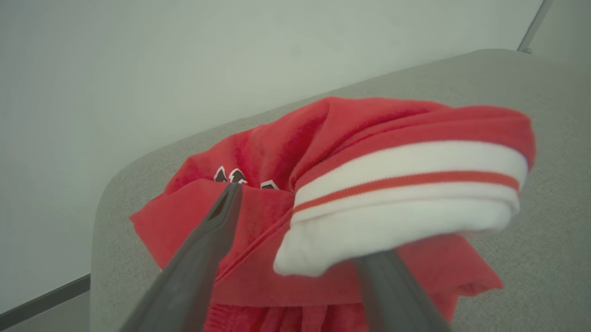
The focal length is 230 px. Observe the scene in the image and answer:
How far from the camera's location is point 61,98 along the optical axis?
288mm

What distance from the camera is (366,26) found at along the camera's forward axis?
1.289 feet

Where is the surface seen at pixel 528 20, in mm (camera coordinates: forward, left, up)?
(549, -618, 434)

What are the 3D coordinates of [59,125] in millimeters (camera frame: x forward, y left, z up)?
(308, 344, 84)

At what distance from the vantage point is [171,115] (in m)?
0.374

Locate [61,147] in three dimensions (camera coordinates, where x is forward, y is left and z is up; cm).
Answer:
(32.8, 36.2, 5.6)

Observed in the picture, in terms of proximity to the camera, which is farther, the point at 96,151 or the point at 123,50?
the point at 96,151

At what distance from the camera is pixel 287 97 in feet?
1.416

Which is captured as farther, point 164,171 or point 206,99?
point 206,99

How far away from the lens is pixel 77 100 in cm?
30.0

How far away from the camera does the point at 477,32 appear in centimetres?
48.8

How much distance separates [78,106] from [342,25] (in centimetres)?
42.7

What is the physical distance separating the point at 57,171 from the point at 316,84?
1.548ft

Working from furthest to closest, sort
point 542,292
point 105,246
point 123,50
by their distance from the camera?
1. point 123,50
2. point 105,246
3. point 542,292

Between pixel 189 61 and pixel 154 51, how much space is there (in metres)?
0.046

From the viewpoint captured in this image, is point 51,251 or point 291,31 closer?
point 291,31

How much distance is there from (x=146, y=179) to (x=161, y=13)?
0.707 ft

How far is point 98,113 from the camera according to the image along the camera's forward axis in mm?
323

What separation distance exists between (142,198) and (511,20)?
2.814 feet

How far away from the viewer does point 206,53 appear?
0.333 metres

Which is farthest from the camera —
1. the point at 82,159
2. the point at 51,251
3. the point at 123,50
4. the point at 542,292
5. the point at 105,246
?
the point at 51,251

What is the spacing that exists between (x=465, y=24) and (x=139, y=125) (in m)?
0.668

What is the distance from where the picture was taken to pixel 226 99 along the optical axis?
39.5 cm
